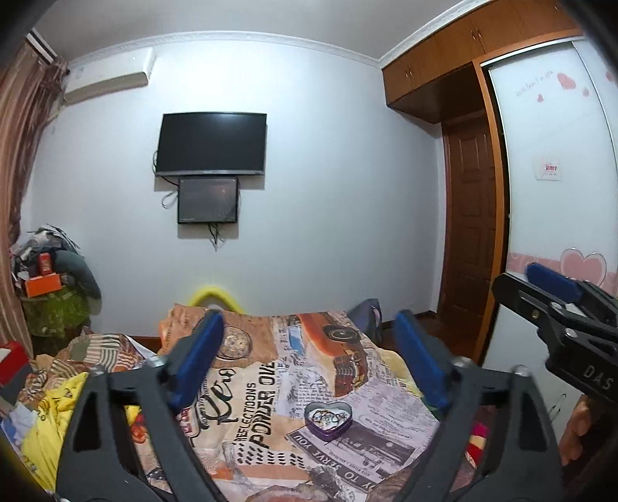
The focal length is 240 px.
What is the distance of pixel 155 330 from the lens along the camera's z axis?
1356 mm

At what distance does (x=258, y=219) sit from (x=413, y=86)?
5.105 ft

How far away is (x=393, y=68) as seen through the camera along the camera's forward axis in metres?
1.543

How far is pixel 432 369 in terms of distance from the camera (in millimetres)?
83

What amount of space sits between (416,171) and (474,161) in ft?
1.880

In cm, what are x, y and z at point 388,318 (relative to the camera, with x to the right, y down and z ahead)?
(71.8, 63.0, 201.7)

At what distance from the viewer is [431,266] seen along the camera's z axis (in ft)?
6.996

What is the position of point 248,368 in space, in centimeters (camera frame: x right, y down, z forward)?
(-15.5, 30.4, 53.7)

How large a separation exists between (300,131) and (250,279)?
3.600ft

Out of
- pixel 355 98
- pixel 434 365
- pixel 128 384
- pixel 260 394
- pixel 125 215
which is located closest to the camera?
pixel 128 384

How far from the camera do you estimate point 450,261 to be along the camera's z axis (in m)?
1.971

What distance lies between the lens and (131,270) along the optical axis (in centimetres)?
126.4

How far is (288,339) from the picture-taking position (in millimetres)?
884

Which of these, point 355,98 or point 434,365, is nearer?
point 434,365

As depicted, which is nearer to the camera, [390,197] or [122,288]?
[122,288]

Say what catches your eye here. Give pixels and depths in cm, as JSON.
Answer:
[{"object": "heart-shaped tin", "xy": [328, 419], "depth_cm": 39.1}, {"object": "television", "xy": [211, 144], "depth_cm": 129.3}]

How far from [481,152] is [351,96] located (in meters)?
1.215

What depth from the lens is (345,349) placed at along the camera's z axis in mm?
788
